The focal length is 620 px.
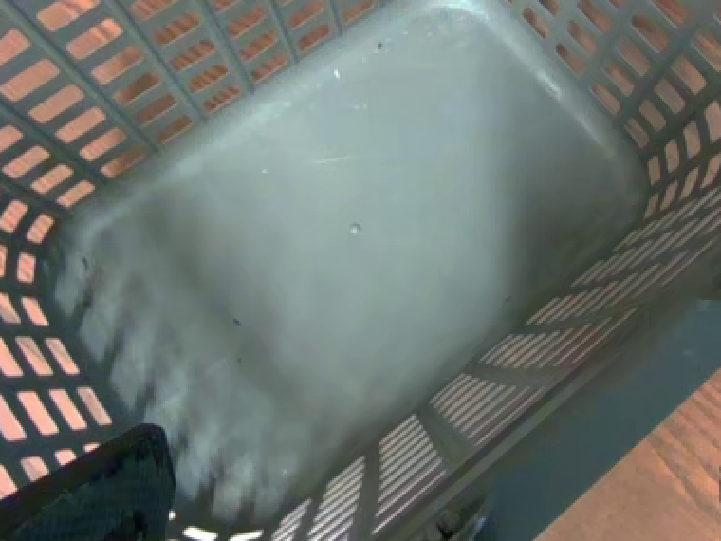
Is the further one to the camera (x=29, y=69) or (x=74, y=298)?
(x=74, y=298)

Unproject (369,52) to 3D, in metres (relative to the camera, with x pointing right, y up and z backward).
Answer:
(0.007, 0.152, -0.425)

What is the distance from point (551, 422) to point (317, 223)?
0.29 m

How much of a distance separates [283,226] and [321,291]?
49 mm

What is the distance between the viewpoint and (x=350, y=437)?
14.88 inches

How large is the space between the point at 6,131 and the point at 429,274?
24.1 centimetres

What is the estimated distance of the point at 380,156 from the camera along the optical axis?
1.350ft

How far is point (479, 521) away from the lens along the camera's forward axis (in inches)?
5.24

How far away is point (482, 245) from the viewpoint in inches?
15.56

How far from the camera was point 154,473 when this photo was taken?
10.2 cm

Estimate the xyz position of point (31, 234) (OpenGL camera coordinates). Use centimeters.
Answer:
(-19.8, 2.3, -40.2)

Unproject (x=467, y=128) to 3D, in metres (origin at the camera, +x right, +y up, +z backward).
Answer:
(0.073, 0.097, -0.410)

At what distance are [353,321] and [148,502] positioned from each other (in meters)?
0.29

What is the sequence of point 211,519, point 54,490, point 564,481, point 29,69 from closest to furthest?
point 54,490 < point 564,481 < point 29,69 < point 211,519

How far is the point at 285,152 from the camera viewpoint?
0.42 m

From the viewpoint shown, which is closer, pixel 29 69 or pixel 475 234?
pixel 29 69

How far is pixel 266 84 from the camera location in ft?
1.37

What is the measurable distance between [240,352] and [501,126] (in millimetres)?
225

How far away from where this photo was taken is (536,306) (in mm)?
384

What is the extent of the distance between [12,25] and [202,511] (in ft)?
0.89

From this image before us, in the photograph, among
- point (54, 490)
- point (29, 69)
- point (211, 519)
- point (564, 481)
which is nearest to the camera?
point (54, 490)

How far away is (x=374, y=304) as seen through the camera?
0.39 m
